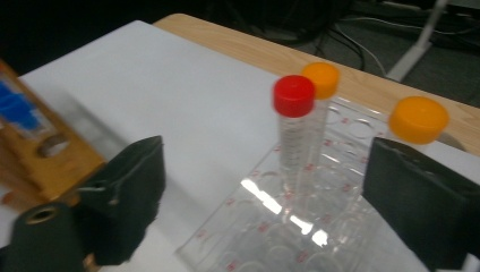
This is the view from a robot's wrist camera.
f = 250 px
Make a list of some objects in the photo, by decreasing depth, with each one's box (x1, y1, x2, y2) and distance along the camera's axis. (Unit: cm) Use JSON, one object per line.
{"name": "clear plastic tube rack", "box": [177, 99, 427, 272], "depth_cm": 13.4}
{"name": "orange-capped plastic tube", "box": [301, 62, 340, 100], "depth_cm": 13.0}
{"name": "orange-capped plastic tube", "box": [388, 96, 449, 145], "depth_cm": 10.5}

